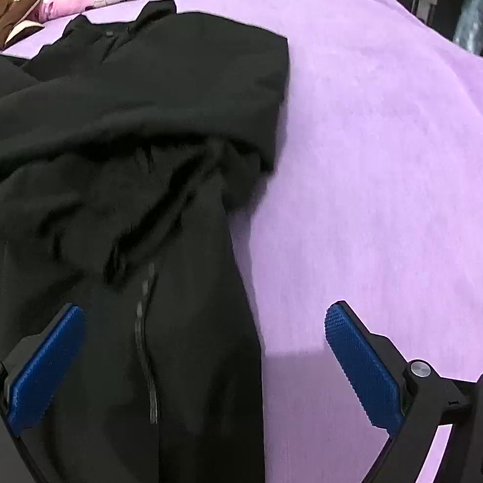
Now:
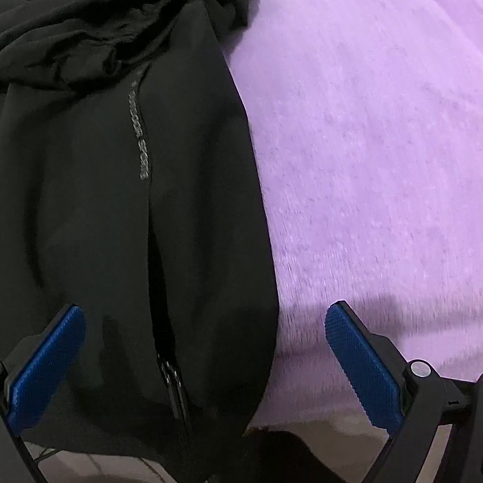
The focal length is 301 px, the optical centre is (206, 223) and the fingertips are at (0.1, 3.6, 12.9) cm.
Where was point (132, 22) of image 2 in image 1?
[137, 185]
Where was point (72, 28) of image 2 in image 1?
[69, 181]
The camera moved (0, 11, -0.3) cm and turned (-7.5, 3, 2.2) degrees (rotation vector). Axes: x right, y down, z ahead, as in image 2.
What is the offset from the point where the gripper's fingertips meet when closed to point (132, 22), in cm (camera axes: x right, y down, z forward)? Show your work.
Same point in image 1: (137, 185)
Lens distortion: too large to triangulate
Depth by eye ≈ 19.8 cm
Right of the camera ≈ -6.0 cm
Down from the camera ≈ -16.3 cm
From the fingertips = (right, down, depth) - fingertips = (-6.0, -16.3, 19.8) - (0.1, 3.6, 12.9) = (-6.1, -19.9, 6.9) cm
If I closed now, would that point be between the fingertips? no
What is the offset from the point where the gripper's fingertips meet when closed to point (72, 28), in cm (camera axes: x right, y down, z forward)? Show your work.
Same point in image 1: (69, 181)
Lens distortion: too large to triangulate
Depth by eye ≈ 20.2 cm
Right of the camera ≈ -11.7 cm
Down from the camera ≈ -17.0 cm
From the fingertips = (right, down, depth) - fingertips = (-11.7, -17.0, 20.2) - (0.1, 3.6, 12.9) = (-11.8, -20.6, 7.3) cm
If I closed now, would that point be between the fingertips? no
